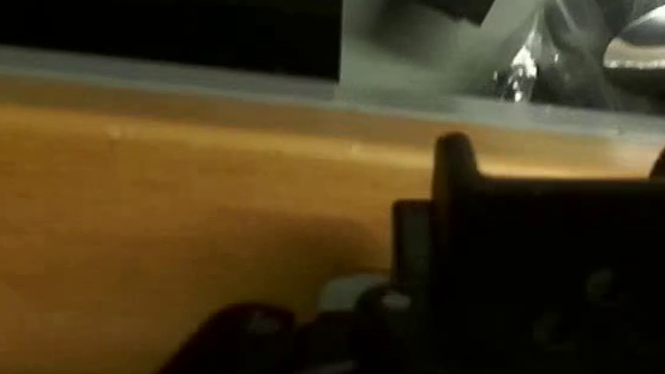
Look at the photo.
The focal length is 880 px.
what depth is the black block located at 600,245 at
124mm.
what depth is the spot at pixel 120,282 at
203mm.
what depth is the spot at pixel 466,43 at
339mm.
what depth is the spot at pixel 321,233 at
199mm.
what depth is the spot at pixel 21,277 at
203mm.
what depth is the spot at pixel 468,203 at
124mm.
